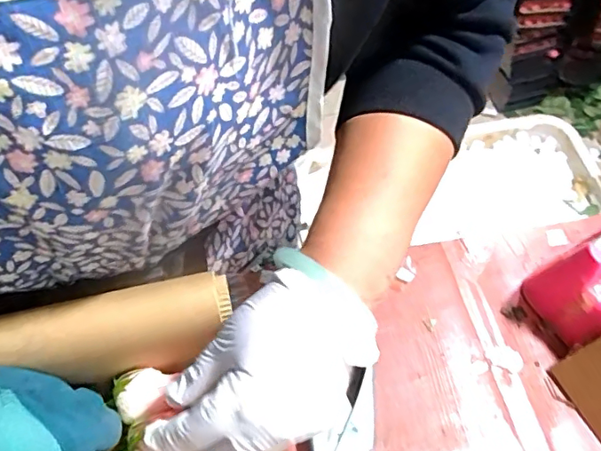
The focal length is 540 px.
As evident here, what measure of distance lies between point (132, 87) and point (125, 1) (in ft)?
0.097

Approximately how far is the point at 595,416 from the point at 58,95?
1.595 feet

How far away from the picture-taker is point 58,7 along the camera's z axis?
17.6cm

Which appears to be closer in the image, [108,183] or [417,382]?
[108,183]

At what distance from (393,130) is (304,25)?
92 millimetres

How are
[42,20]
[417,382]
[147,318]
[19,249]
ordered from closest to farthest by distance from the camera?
[42,20], [19,249], [147,318], [417,382]

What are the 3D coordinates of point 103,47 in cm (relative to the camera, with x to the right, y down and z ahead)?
(-6.7, -6.0, 18.9)

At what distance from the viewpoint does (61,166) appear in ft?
0.717

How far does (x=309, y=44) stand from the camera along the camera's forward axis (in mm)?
258

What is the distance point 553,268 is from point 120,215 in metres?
0.391

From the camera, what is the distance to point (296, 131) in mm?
314

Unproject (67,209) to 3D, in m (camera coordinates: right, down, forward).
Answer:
(-0.103, -0.007, 0.242)

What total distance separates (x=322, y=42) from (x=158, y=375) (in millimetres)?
231

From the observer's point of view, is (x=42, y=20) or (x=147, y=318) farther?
(x=147, y=318)

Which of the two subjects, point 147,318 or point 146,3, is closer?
point 146,3

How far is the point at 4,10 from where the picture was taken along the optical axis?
171 mm

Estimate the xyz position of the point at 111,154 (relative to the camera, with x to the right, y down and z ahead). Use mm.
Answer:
(-75, -28, 218)

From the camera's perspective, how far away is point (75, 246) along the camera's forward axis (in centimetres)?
28.1

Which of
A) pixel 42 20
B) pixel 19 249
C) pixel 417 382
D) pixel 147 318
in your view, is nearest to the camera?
pixel 42 20

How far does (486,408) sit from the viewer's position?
0.473 m

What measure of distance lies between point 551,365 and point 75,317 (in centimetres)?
41.0

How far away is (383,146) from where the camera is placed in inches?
12.25

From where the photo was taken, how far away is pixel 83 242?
0.913ft
